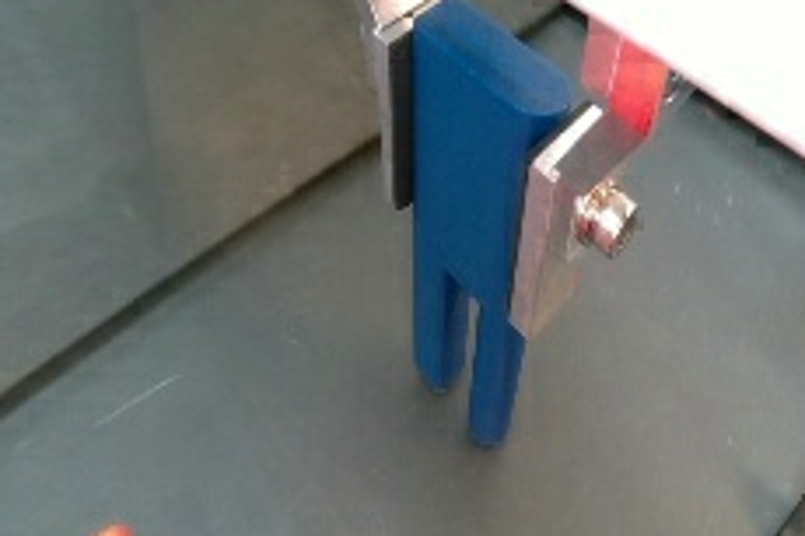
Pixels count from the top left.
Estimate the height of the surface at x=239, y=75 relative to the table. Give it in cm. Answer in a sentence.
It's 3.9 cm up.
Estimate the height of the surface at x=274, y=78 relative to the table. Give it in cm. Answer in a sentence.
Its height is 3.4 cm.
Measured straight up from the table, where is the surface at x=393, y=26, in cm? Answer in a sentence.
Its height is 10.2 cm.
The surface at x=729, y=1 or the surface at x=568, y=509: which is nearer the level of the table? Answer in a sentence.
The surface at x=568, y=509 is lower.
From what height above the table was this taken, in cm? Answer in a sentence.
The camera is at 16.9 cm.
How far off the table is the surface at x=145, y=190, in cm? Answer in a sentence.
Its height is 2.7 cm.
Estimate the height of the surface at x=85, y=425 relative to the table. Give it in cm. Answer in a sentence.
It's 0.0 cm up.
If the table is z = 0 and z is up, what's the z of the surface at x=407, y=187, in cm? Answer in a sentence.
Its height is 7.0 cm.
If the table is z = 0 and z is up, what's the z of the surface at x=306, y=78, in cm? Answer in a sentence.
It's 3.1 cm up.
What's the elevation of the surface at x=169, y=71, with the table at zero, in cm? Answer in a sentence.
Its height is 4.7 cm.
